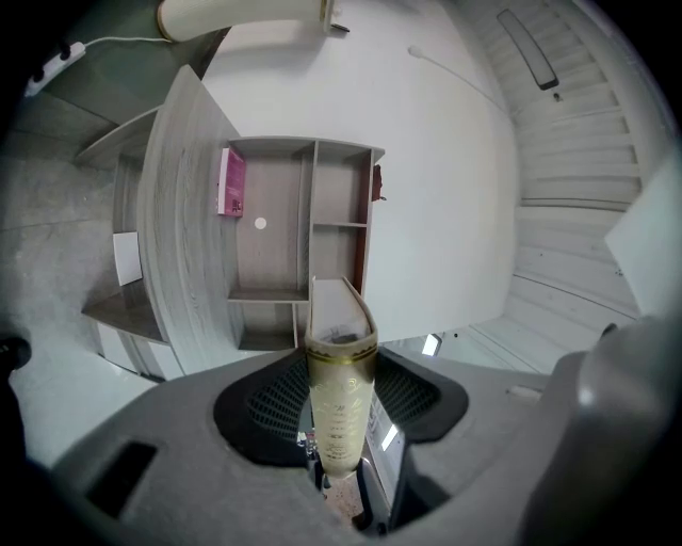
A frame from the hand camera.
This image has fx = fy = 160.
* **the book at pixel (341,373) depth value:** 9.0 centimeters
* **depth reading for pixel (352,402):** 9.6 centimeters
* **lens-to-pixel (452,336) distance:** 179.0 centimeters
